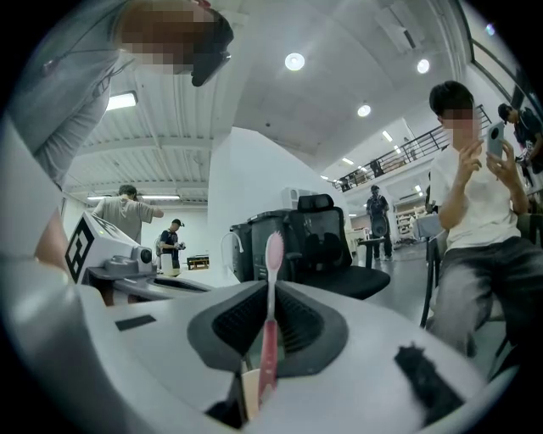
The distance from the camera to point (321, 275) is 0.8 m.
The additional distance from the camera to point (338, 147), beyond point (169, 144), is 3.8 m.
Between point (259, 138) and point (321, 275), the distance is 3.3 m.
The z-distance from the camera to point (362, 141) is 4.6 m.
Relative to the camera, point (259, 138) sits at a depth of 2.9 m.
